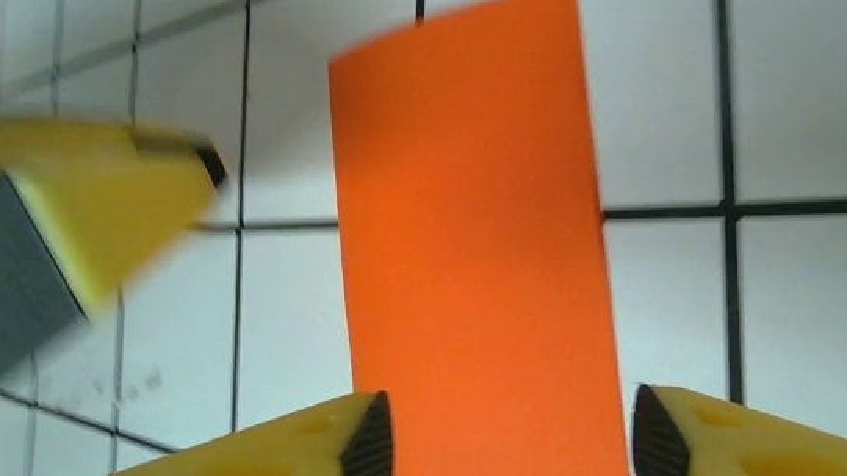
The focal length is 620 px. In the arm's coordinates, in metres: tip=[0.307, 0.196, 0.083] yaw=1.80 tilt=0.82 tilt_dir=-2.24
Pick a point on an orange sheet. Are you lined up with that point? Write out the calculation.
Orange sheet: pixel (476, 270)
Where the gripper would land if lowered vertically: (678, 365)
Offset right in the image ≈ -0.061 m
Offset up in the image ≈ 0.025 m
Image right, in the arm's axes = (cos(yaw), sin(yaw)) = (cos(1.80), sin(1.80)) = (-0.227, 0.974)
Image up, in the arm's axes = (-sin(yaw), cos(yaw)) = (-0.974, -0.227)
Move = offset right * image right + offset up * image up = -0.061 * (-0.227, 0.974) + 0.025 * (-0.974, -0.227) = (-0.011, -0.065) m
New position = tip + move = (0.307, 0.196) + (-0.011, -0.065) = (0.296, 0.131) m
Distance to move = sqrt((-0.011)^2 + (-0.065)^2) = 0.066 m
Lined up (within 0.02 m)? 0.066 >= 0.02, so no
